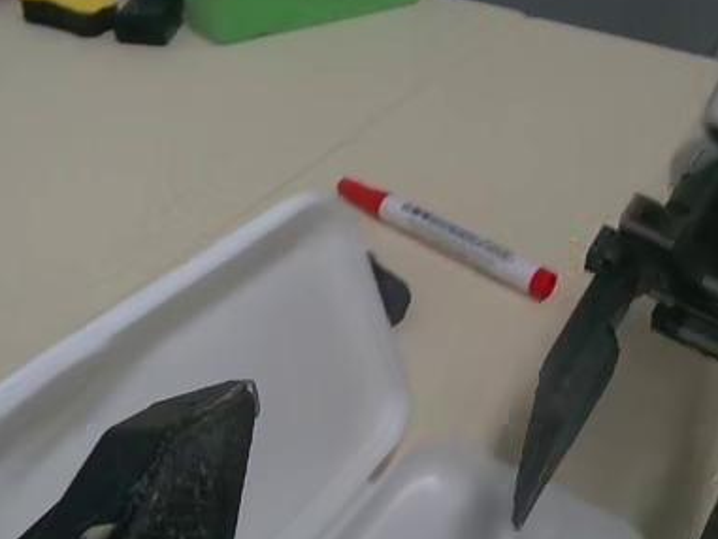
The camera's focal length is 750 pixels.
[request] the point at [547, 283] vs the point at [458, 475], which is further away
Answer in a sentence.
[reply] The point at [547, 283] is more distant.
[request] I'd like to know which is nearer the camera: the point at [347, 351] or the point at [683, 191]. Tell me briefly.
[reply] Closer: the point at [683, 191]
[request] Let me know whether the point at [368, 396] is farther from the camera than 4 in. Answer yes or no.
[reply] Yes.
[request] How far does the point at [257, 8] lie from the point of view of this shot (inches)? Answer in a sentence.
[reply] Its depth is about 23.6 in.
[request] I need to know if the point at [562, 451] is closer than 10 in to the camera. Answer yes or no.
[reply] Yes.
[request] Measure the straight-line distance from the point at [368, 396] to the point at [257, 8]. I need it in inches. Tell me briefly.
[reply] About 17.3 in.
